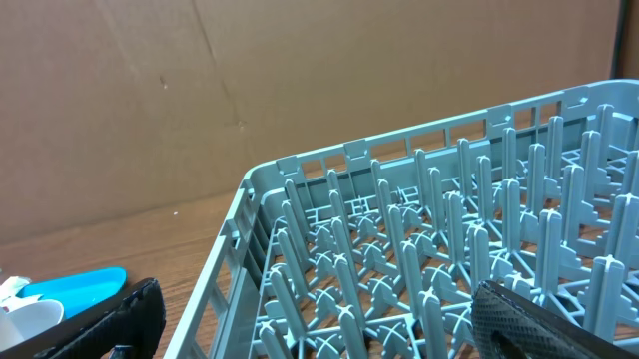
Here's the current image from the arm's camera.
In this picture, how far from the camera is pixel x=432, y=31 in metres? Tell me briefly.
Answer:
Around 0.516 m.
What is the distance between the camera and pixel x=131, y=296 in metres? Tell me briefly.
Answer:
Its depth is about 0.080 m.
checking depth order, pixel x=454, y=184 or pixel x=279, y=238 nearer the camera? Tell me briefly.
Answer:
Pixel x=279, y=238 is closer to the camera.
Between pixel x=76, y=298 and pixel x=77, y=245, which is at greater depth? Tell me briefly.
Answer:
Pixel x=77, y=245 is the more distant one.
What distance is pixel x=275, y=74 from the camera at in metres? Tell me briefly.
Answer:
Depth: 0.548 m.
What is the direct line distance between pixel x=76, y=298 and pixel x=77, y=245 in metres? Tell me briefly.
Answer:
Roughly 0.202 m in a straight line.
